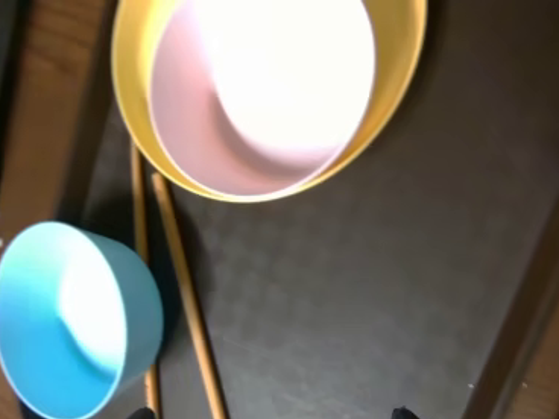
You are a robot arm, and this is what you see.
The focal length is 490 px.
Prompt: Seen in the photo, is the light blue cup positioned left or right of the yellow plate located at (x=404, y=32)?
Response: left

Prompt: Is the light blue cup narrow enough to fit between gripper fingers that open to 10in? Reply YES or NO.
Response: YES

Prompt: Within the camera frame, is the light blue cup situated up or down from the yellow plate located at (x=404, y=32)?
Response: down

